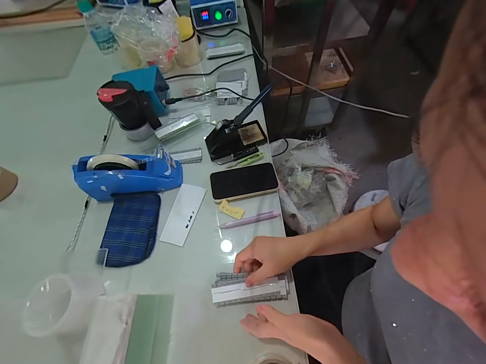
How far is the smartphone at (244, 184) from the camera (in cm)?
52.7
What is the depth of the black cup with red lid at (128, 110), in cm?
56.7
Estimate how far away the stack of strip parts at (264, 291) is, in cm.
40.9
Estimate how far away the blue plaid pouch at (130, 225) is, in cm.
49.2
